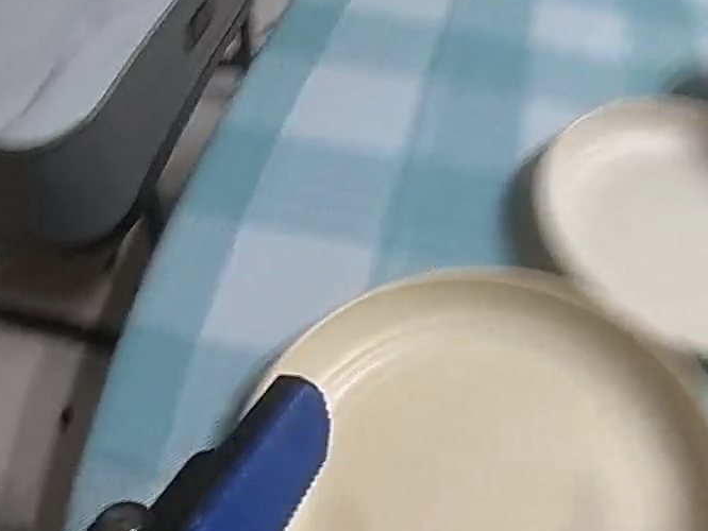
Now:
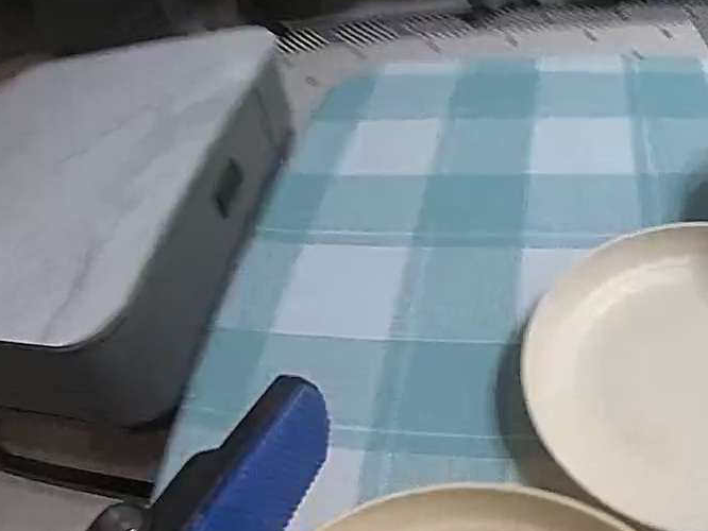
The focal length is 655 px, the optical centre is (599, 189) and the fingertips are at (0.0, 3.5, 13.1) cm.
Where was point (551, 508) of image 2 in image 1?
[571, 301]
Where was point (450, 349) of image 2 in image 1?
[457, 174]
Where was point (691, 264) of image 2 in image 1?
[682, 136]
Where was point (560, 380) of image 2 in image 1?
[565, 208]
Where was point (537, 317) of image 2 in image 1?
[543, 156]
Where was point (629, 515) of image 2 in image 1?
[623, 330]
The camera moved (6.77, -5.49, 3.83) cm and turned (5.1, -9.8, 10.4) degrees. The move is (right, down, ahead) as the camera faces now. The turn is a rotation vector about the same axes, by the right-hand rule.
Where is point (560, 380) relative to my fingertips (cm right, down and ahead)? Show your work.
Same point in image 1: (565, 208)
Lens distortion: small
With the camera's turn undone = (565, 208) rotated by (-5.1, 9.8, -10.4) degrees = (686, 262)
Shift in x = 686 − 560 = 126 px
Pixels from centre = 686 − 599 = 87 px
Depth = (focal length × move right − pixels from centre × move ahead) / shift = (655 × 6.77 − 87 × 3.83) / 126 = (4434.35 − 333.21) / 126 = 4101.14 / 126 = 32.5 cm
Right of the camera ≈ -2.0 cm
Down from the camera ≈ 9.8 cm
Offset = (right, down, depth) − fingertips = (-2.0, 9.8, 32.5) − (0.0, 3.5, 13.1) = (-2.0, 6.3, 19.4) cm
Would the fingertips close on that exact spot? no
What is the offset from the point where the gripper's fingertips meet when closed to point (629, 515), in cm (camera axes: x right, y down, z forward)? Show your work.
Same point in image 1: (623, 330)
Lens distortion: significant, but it mostly cancels in the depth
With the camera's turn undone = (623, 330) rotated by (-5.1, 9.8, -10.4) degrees = (770, 379)
Shift in x = 770 − 629 = 141 px
Pixels from centre = 770 − 599 = 171 px
Depth = (focal length × move right − pixels from centre × move ahead) / shift = (655 × 6.77 − 171 × 3.83) / 141 = (4434.35 − 654.93) / 141 = 3779.42 / 141 = 26.8 cm
Right of the camera ≈ 1.4 cm
Down from the camera ≈ 14.7 cm
Offset = (right, down, depth) − fingertips = (1.4, 14.7, 26.8) − (0.0, 3.5, 13.1) = (1.4, 11.2, 13.7) cm
Would the fingertips close on that exact spot? no
